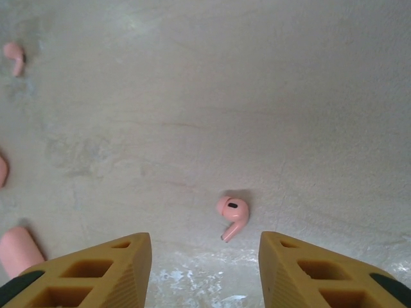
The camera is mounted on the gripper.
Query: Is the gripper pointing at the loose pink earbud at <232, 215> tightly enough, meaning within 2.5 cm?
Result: No.
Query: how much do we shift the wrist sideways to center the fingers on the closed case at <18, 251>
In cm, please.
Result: 19.0 cm to the left.
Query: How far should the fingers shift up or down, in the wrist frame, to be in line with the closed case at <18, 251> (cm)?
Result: 13.2 cm down.
